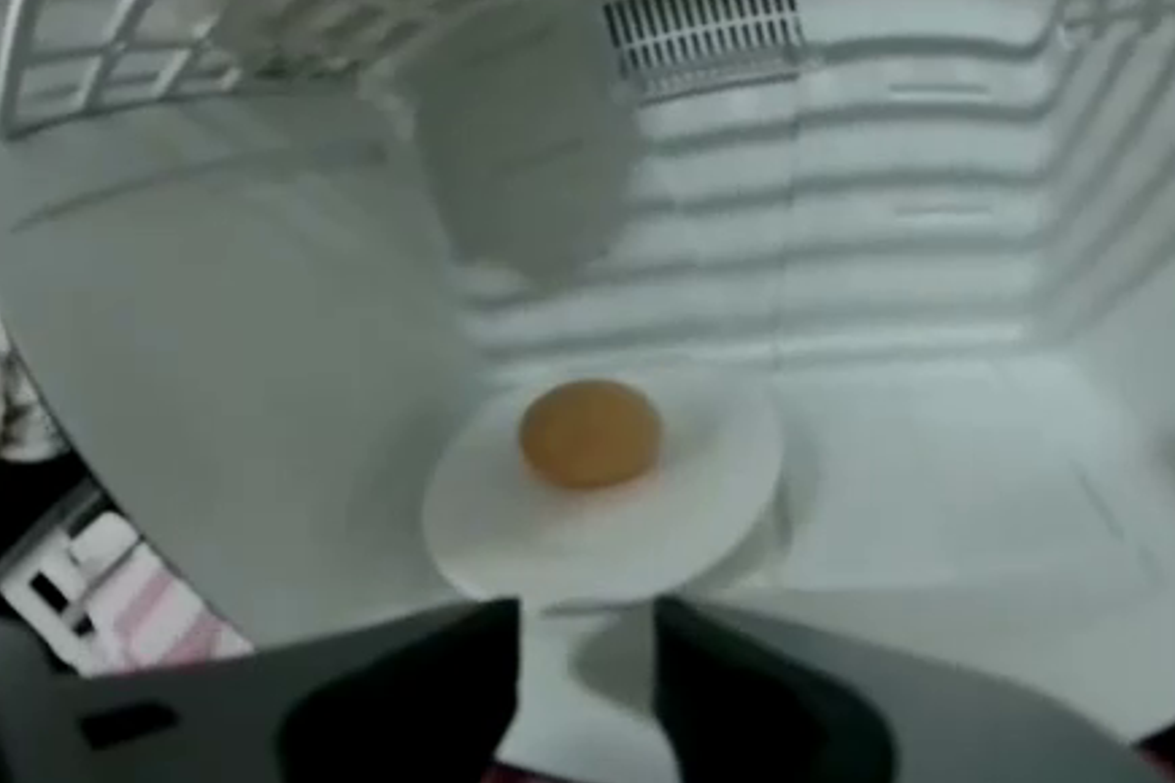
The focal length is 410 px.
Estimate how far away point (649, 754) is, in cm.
8.6
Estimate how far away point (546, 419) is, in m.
0.150
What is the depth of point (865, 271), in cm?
17.8
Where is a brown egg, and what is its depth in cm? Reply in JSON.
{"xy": [587, 433], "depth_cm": 14.7}
